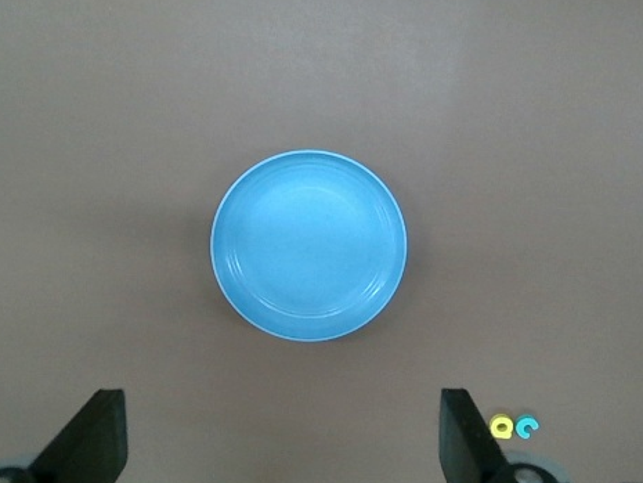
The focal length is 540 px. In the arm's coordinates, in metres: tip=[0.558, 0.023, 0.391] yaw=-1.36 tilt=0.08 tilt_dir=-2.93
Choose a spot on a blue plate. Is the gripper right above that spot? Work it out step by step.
Blue plate: at (309, 230)
Going straight down, the gripper lands at: (308, 196)
Error right in the picture ≈ 0.000 m
Error up in the picture ≈ -0.036 m
Picture right, in the arm's axes = (cos(yaw), sin(yaw)) = (cos(-1.36), sin(-1.36)) = (0.209, -0.978)
Picture up, in the arm's axes = (-sin(yaw), cos(yaw)) = (0.978, 0.209)
Move = error right · picture right + error up · picture up = 0.000 · (0.209, -0.978) + (-0.036) · (0.978, 0.209) = (-0.035, -0.008) m
New position = tip + move = (0.558, 0.023) + (-0.035, -0.008) = (0.523, 0.015) m
Length of the move = √((-0.035)² + (-0.008)²) = 0.036 m
Lined up (within 0.02 m)? 0.036 ≥ 0.02, so no
